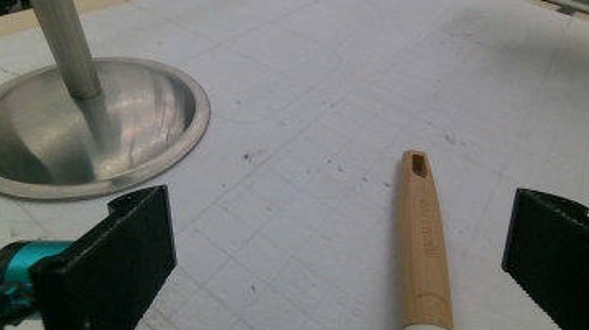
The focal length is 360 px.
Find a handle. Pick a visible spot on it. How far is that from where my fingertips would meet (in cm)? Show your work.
Where the fingertips would meet: pixel (333, 205), depth ≈ 11.4 cm
Handle: pixel (426, 312), depth ≈ 14.4 cm
Ahead = object depth - fingertip depth = 14.4 - 11.4 = 3.0 cm
Right of the fingertips ≈ 4.1 cm
Down from the fingertips ≈ 4.6 cm
Total distance = √(ahead² + right² + down²) = √(3.0² + 4.1² + 4.6²) = 6.9 cm
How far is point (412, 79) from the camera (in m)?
0.312
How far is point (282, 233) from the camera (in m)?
0.186
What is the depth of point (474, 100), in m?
0.299
